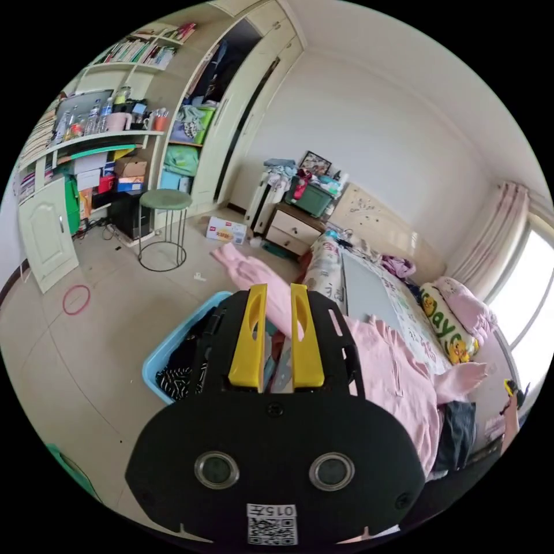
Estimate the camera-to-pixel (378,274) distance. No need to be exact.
Estimated at 1.5 metres.
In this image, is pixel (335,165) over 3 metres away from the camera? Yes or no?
no
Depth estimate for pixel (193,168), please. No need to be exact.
Looks like 1.4 metres.
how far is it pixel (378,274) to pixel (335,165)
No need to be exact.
roughly 1.5 metres
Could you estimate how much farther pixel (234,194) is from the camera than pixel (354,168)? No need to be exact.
0.6 metres.
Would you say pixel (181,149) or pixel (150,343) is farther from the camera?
Pixel (181,149) is further.
